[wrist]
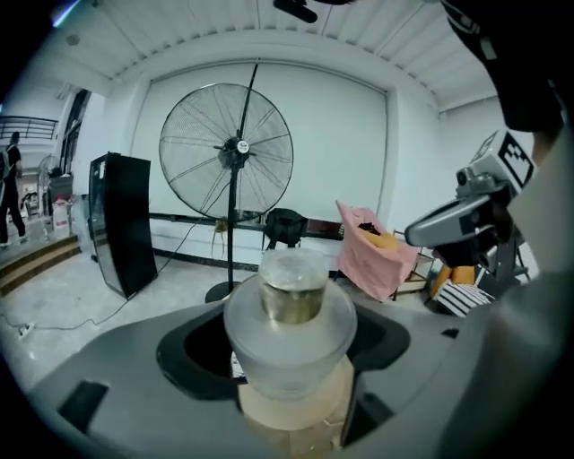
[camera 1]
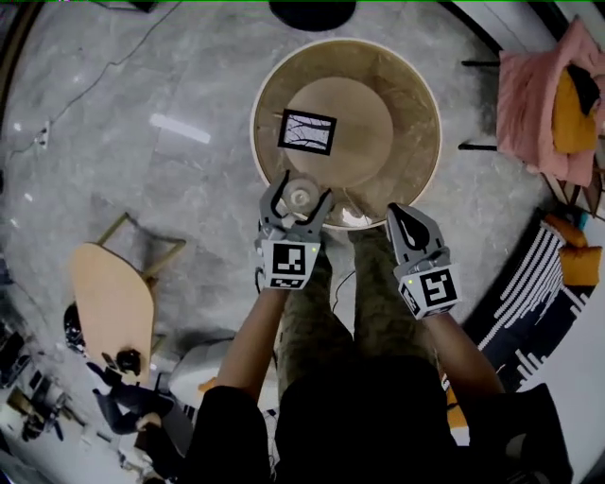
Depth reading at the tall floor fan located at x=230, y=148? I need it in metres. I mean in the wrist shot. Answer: 0.64 m.
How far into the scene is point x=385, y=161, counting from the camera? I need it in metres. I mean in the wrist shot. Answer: 1.43 m.
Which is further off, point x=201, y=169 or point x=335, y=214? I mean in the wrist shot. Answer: Point x=335, y=214.
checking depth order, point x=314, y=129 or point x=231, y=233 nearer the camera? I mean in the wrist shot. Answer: Point x=231, y=233.
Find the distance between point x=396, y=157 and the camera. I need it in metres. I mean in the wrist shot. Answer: 1.24 m.
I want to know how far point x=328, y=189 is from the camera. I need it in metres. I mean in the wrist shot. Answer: 1.50 m.
